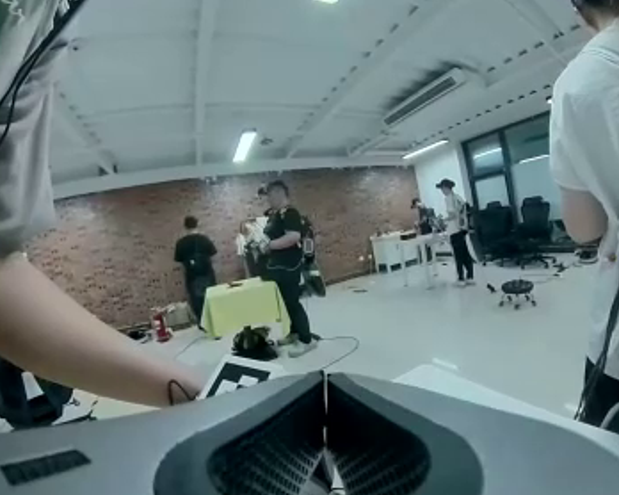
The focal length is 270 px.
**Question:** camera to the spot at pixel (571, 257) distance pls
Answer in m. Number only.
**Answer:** 3.10

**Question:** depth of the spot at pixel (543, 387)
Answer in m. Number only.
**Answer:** 1.21

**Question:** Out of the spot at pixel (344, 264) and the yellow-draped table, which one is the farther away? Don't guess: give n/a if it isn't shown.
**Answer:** spot at pixel (344, 264)

